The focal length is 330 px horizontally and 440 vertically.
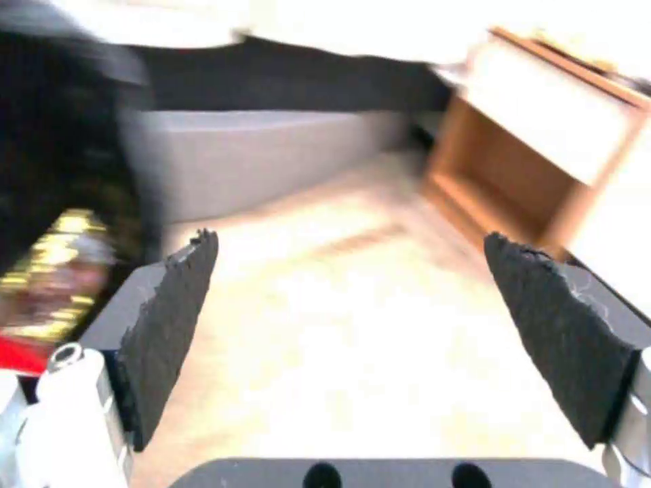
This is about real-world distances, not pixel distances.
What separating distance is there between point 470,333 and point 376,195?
0.439 meters

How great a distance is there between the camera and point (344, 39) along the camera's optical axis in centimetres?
71.9

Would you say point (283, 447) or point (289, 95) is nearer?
point (283, 447)

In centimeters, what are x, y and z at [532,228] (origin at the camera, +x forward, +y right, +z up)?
(107.0, 67.4, 4.5)

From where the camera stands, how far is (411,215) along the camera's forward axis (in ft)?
3.444

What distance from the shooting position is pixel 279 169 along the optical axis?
2.716 ft

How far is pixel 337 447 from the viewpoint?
513 mm

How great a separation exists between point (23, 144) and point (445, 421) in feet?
2.128

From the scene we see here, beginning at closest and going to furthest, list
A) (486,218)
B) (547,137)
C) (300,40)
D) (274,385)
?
1. (274,385)
2. (300,40)
3. (547,137)
4. (486,218)

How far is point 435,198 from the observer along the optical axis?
112.2 centimetres

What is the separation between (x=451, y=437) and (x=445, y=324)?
8.96 inches

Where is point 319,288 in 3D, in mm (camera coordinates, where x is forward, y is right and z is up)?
(724, -12, -69)

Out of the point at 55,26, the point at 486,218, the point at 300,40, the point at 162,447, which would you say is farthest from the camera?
the point at 486,218

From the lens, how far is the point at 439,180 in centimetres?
112.0

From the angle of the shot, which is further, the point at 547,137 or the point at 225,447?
the point at 547,137

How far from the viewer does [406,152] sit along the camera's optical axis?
137.0 centimetres

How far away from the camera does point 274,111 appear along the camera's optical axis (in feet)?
2.468

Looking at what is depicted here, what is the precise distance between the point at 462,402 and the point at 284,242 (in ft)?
1.493

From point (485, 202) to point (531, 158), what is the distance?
194 mm

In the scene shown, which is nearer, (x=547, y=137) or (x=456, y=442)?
(x=456, y=442)

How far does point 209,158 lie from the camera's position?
67.5cm

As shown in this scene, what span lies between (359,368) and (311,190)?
1.527 ft

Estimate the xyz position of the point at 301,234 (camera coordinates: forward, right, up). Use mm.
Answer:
(823, -59, 23)
